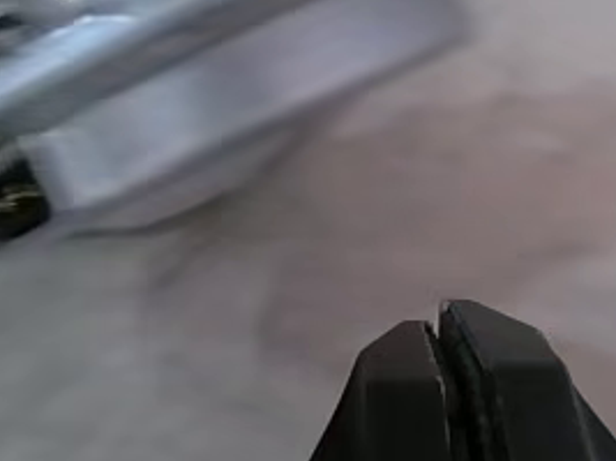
Comparing the point at (213, 38) and the point at (174, 257), the smaller distance from the camera belongs to the point at (213, 38).
distance from the point at (213, 38) to the point at (31, 411) is roughly 8 centimetres
From where the picture was taken, the point at (162, 240) is about 16 centimetres away.
The point at (158, 238) has a depth from the camera of 16 centimetres.
Relative to the camera, the point at (1, 222) is deeper than the point at (471, 409) by 4 centimetres.
The range from the camera to the point at (31, 411) is 15 centimetres.
distance from the point at (471, 409) to the point at (162, 240) is roughly 10 centimetres
